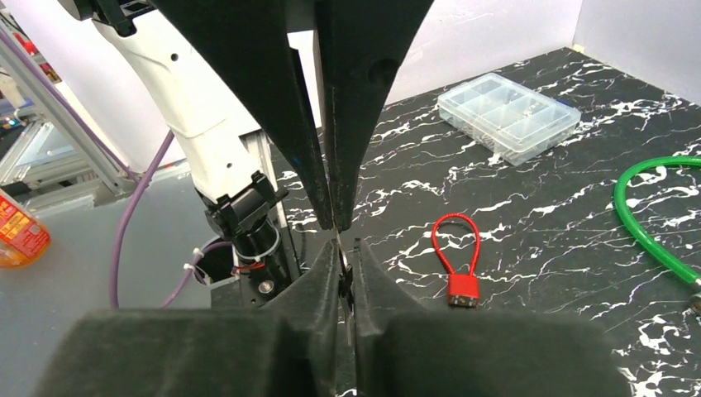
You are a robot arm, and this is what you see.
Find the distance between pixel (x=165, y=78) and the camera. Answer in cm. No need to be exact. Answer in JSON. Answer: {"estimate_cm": 30}
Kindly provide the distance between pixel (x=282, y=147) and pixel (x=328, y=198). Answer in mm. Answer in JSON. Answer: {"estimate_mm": 32}
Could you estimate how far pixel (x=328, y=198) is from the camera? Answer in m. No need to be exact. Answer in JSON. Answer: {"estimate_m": 0.13}
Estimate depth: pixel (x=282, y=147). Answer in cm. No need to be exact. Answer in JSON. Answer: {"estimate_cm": 11}
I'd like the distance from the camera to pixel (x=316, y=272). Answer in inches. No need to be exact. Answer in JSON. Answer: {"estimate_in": 4}
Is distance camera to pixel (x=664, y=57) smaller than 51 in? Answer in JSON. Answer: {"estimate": true}
